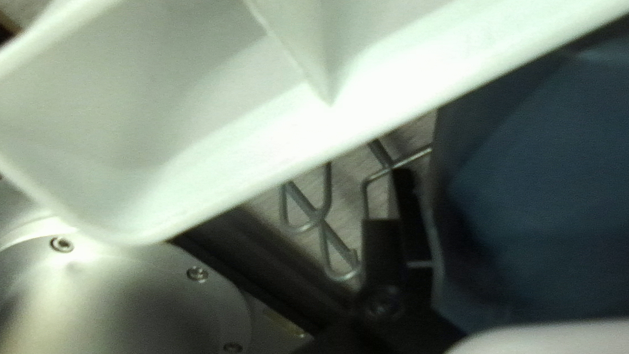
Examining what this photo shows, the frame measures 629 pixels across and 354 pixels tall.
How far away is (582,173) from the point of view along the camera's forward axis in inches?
4.56

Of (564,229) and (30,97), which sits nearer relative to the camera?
(30,97)

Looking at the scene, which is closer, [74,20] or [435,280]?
[74,20]

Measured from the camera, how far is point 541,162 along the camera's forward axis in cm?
11.8

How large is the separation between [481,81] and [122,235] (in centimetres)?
6.8

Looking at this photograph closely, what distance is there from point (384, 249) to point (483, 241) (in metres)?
0.026

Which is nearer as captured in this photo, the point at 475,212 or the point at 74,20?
the point at 74,20

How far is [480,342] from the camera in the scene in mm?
82

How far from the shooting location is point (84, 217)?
0.108 m

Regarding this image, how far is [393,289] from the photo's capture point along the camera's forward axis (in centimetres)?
11.1

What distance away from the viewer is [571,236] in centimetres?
12.6

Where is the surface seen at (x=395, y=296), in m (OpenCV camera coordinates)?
(0.015, 0.022, 0.109)

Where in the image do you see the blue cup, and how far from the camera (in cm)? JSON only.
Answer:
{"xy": [597, 170], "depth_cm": 11.4}

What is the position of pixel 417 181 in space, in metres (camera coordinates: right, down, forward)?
(0.025, 0.001, 0.139)

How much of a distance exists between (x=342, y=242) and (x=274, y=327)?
0.222 feet

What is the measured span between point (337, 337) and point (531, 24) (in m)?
0.064

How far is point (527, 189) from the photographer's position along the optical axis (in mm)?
123

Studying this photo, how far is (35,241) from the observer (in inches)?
10.23
